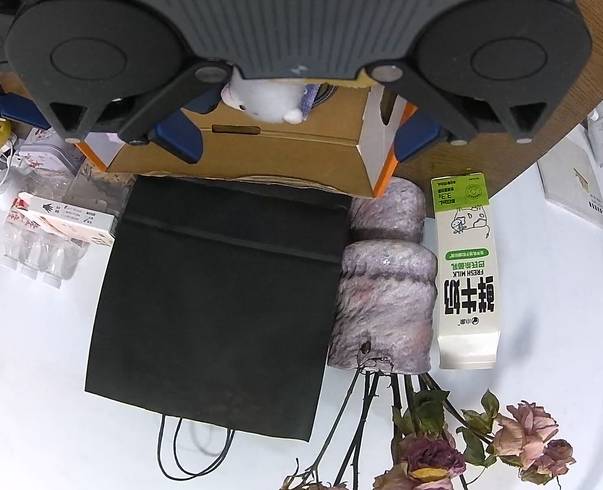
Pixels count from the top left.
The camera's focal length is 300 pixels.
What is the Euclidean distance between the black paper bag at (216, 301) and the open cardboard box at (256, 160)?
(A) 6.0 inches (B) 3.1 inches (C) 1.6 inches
(A)
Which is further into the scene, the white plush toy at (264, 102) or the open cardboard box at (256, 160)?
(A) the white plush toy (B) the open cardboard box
(B)
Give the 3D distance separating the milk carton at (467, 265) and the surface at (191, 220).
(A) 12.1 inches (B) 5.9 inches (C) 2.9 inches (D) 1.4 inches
(A)
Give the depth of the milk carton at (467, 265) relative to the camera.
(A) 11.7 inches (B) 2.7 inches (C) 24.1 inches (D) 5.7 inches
(A)
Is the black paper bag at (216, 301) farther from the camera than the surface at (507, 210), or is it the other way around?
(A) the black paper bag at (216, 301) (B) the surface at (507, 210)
(B)
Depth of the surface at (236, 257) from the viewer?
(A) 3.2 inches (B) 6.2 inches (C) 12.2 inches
(C)
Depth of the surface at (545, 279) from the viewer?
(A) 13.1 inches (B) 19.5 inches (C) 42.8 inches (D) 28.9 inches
(B)
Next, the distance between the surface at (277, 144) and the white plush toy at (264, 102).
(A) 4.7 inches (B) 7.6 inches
(A)
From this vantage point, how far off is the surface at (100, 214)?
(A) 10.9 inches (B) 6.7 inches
(A)
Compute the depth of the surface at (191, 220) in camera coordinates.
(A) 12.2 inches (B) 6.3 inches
(A)
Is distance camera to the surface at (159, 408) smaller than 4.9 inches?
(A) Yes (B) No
(B)
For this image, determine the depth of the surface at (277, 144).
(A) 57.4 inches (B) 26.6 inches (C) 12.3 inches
(C)
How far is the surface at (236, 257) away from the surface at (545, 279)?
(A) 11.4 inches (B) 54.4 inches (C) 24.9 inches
(C)
